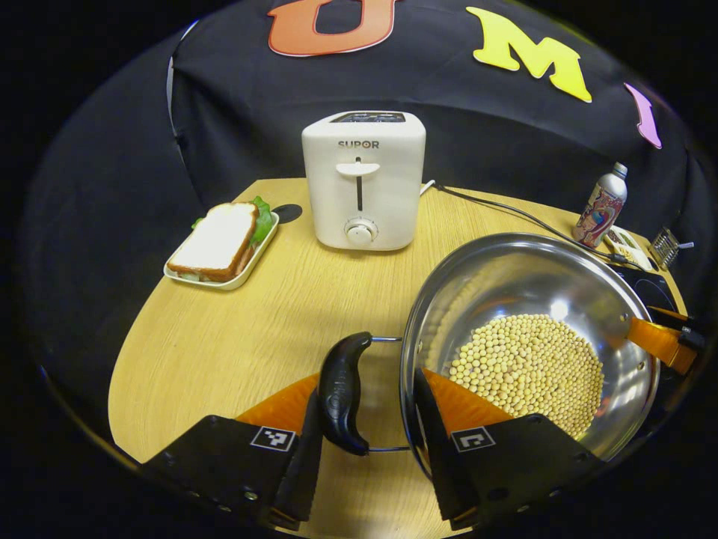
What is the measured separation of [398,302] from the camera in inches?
8.97

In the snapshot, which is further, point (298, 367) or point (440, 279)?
point (298, 367)

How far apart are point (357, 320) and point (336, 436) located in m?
0.133

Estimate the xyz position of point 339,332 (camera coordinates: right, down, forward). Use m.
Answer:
(-0.018, 0.063, 0.205)

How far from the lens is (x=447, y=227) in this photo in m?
0.318

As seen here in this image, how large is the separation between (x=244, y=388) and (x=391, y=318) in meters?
0.152

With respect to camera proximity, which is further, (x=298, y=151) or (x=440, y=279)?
(x=298, y=151)

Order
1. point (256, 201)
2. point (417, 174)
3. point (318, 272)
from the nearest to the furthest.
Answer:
point (417, 174) < point (318, 272) < point (256, 201)

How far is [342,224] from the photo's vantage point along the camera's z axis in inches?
9.65

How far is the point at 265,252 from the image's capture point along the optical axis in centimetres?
28.3

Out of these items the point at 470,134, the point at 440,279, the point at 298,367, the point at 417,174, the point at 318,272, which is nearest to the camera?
the point at 440,279

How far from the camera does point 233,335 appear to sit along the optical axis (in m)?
0.200

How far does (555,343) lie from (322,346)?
0.223 meters

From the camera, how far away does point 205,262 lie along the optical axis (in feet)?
0.739

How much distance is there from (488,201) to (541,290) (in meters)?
0.238

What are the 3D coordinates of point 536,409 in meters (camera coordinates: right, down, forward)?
(0.143, 0.132, 0.122)

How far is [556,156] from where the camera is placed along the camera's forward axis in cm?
37.4

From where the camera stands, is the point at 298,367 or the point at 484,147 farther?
the point at 484,147

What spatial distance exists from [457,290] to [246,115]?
22.35 inches

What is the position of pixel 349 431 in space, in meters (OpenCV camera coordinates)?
(-0.007, 0.087, 0.089)

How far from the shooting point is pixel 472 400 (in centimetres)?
9.1

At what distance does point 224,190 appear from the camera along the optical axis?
1.665 feet

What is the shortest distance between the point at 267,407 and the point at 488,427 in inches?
3.83
